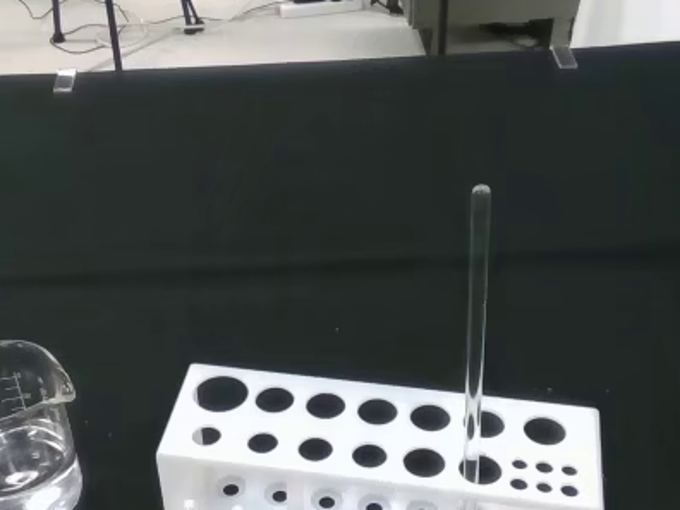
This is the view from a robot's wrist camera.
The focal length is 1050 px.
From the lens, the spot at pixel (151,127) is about 967 mm away.
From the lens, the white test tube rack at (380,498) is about 535 mm away.
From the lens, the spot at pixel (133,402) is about 688 mm away.
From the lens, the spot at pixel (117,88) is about 1026 mm away.
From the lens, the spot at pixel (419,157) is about 928 mm away.
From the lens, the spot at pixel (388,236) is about 837 mm away.
